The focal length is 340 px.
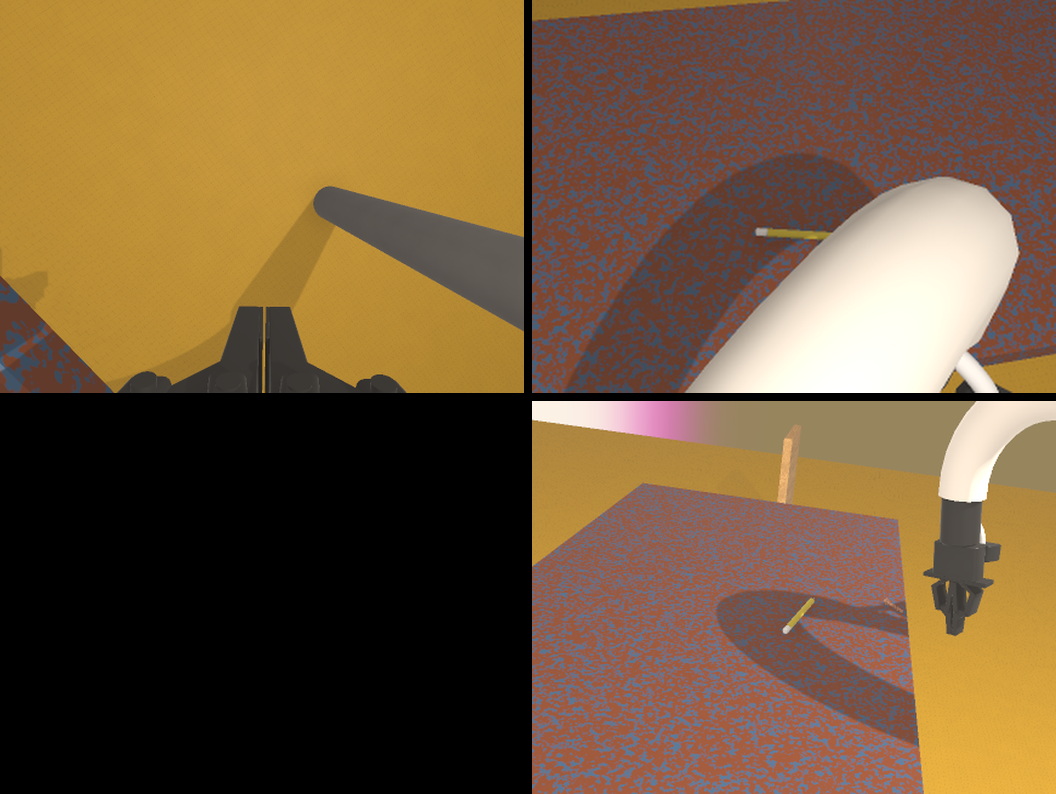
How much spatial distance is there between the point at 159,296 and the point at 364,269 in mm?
559

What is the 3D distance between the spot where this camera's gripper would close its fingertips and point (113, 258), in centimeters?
84.7

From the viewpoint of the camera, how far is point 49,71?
0.78m

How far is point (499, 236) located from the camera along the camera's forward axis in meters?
0.37

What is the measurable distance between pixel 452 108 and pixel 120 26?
0.88 meters

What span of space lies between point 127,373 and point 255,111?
0.75 m

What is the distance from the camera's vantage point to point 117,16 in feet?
2.59

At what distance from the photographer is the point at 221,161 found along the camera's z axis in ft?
2.84

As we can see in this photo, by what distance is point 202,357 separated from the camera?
92.2cm

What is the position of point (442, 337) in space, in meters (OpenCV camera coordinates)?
(0.545, 0.427, 1.035)

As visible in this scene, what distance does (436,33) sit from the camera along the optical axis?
91.3cm

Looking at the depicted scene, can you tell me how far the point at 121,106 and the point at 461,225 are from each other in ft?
2.42

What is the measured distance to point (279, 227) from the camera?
0.91 metres

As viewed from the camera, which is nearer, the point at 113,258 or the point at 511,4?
the point at 113,258

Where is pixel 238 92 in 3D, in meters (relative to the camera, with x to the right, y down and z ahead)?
(-0.058, -0.257, 0.851)

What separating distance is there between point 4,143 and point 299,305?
2.688 feet

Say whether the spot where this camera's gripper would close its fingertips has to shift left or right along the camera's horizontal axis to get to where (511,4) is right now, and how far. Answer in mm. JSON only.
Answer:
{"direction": "right", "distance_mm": 681}

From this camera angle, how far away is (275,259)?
920 mm

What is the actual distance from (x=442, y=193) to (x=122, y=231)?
2.853 feet

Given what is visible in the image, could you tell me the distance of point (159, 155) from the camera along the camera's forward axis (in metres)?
0.84

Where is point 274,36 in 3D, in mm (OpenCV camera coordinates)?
(31, -394, 848)
